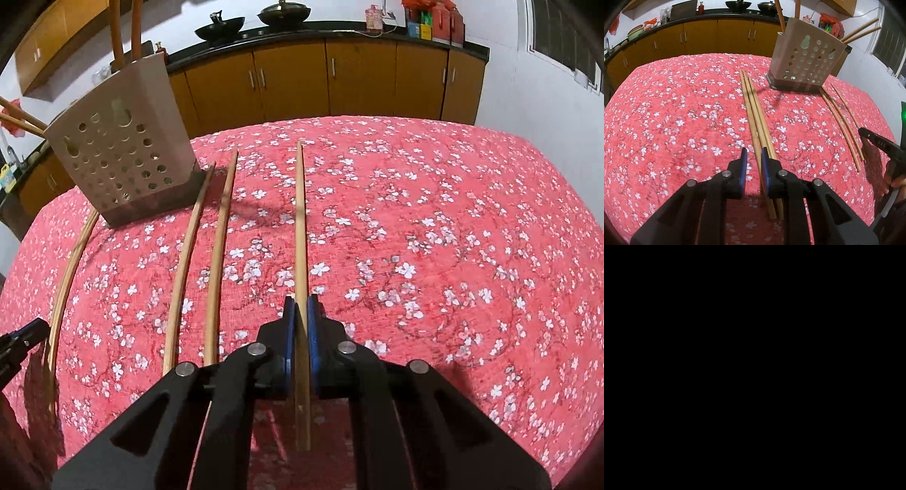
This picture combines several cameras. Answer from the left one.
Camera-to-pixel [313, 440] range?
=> 8.4 cm
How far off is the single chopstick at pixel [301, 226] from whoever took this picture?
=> 16.9 cm
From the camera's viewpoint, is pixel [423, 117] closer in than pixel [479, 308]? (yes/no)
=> No
